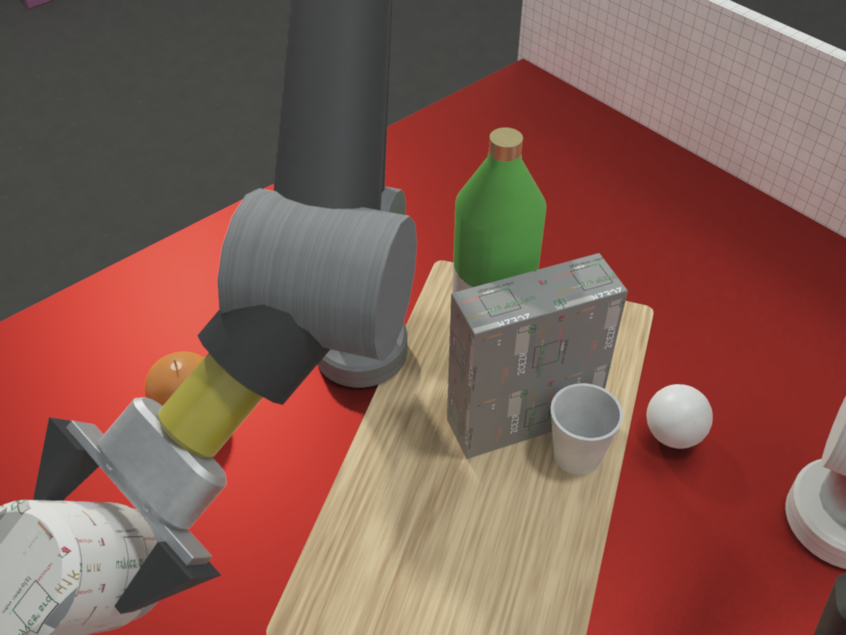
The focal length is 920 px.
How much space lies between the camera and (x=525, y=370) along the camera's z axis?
89.5cm

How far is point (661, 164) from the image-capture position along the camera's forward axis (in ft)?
4.333

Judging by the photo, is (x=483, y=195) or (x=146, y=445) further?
(x=483, y=195)

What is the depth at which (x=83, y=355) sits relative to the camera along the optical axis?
3.511 feet

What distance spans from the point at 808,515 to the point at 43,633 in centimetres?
70.2

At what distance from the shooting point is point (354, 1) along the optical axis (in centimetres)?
54.7

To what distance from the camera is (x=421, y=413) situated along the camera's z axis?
1010 millimetres

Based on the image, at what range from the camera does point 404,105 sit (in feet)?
9.027

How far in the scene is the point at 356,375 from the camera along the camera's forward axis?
3.331 ft

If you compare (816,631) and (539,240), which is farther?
(539,240)

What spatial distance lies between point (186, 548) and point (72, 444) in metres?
0.092

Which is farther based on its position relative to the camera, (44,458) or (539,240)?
(539,240)

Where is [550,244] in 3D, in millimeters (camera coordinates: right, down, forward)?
(166, -95, 1203)

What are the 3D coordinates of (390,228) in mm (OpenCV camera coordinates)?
(-17, -47, 485)

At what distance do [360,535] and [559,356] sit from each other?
0.263 meters

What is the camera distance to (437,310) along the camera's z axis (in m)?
1.119

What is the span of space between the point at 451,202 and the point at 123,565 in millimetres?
834
